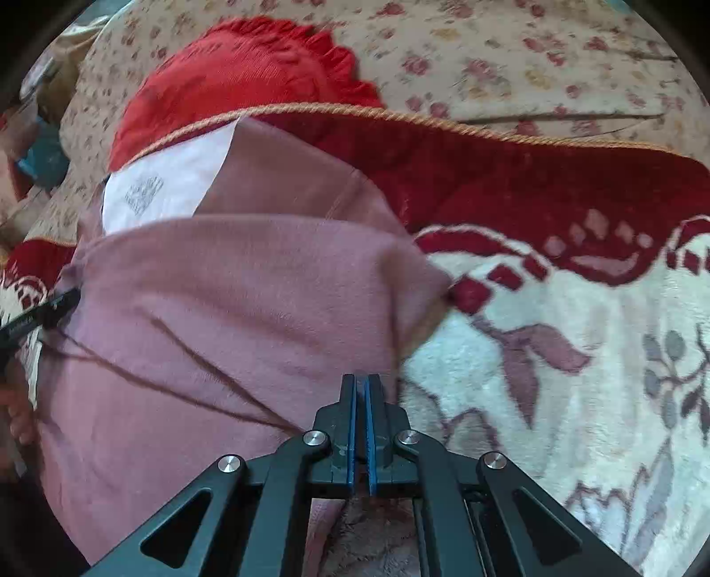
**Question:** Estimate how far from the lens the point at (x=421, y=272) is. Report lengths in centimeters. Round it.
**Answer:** It's about 15cm away.

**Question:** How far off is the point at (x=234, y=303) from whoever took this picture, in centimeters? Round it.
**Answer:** Close to 14cm.

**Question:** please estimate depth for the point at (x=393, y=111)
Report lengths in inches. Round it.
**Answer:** 8in, roughly.

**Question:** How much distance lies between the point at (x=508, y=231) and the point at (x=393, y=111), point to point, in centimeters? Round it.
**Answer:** Close to 15cm.

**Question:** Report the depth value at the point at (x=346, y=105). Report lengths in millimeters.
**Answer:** I'd estimate 165mm.

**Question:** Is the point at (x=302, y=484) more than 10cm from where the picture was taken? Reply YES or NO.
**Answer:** NO

